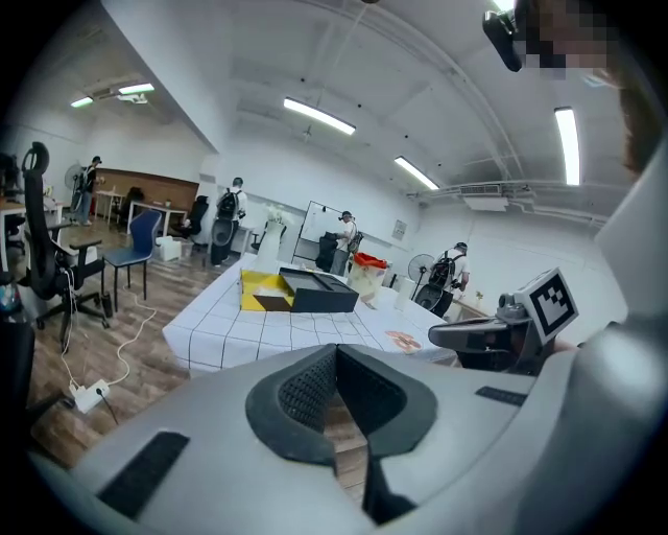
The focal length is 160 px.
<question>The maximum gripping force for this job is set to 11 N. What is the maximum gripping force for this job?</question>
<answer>The maximum gripping force is 11 N.</answer>
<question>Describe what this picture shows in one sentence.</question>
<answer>A gripper camera looks out over a table with a white grid-patterned cloth in a large white room, where several people stand in the background among chairs, desks and fans.</answer>
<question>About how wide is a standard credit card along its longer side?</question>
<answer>A standard credit card is about 8.6 cm along its longer side.</answer>
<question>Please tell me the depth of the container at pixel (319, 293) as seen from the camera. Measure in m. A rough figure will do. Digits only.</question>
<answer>0.5</answer>
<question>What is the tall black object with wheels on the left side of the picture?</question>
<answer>It is a black office chair.</answer>
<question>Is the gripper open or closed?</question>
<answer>The gripper is open only a little at the front, with its two dark fingertips meeting or nearly meeting at the far end.</answer>
